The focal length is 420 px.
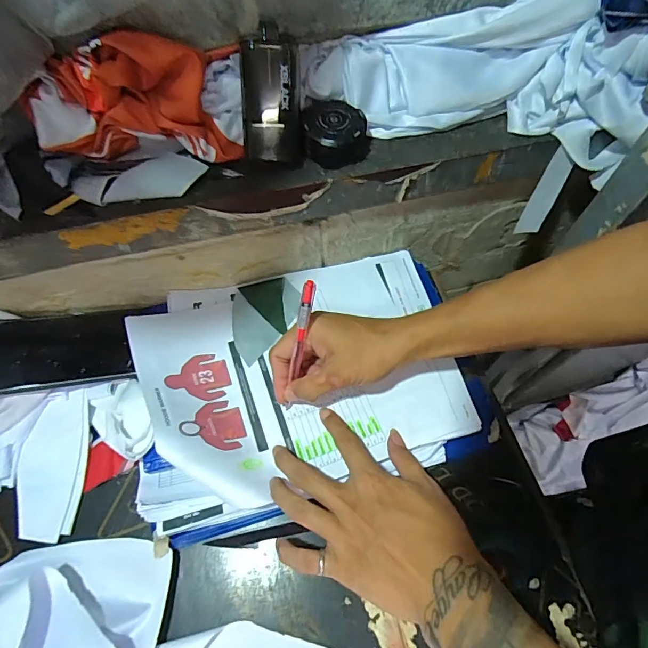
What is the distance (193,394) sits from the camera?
0.408 meters

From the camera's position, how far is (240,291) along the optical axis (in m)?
0.471

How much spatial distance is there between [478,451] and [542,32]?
385mm

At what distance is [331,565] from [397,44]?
439 mm

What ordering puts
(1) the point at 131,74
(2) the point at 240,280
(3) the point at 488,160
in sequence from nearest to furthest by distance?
(1) the point at 131,74 < (3) the point at 488,160 < (2) the point at 240,280

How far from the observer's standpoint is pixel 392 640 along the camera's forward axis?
0.353 m

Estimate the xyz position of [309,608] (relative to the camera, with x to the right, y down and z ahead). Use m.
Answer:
(-0.012, 0.247, 0.364)

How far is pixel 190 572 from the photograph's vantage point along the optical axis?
37.6 centimetres

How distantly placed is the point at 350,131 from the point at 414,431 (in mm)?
278

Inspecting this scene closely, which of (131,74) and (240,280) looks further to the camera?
(240,280)

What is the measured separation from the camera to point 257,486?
0.369m

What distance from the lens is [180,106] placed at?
327mm

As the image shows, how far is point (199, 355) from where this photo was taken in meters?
0.430

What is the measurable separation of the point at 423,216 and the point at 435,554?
329 mm

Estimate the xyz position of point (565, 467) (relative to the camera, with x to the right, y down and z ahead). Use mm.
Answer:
(628, 373, 1093)

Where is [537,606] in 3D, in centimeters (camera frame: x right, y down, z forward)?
(18.6, 24.6, 36.5)

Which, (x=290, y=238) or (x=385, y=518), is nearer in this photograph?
(x=385, y=518)

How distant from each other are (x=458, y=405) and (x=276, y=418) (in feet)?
0.589

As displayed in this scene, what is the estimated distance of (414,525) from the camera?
0.989ft

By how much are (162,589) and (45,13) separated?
1.472ft

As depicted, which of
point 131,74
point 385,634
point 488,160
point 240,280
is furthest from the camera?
point 240,280

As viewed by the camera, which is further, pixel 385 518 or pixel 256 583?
pixel 256 583

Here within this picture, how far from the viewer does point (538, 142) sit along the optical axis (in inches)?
15.49
